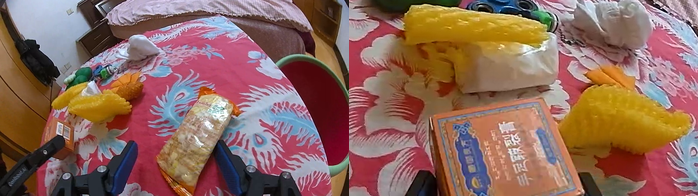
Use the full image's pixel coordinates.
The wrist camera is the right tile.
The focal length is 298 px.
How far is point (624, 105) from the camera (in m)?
0.146
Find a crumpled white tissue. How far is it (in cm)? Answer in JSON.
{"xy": [613, 20], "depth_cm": 26.2}
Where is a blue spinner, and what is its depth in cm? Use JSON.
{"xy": [501, 4], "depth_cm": 25.9}
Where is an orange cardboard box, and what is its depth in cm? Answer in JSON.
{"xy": [504, 161], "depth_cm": 10.6}
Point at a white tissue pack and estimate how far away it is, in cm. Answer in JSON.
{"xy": [511, 67], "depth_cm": 18.6}
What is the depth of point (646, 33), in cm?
26.2
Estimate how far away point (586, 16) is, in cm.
26.7
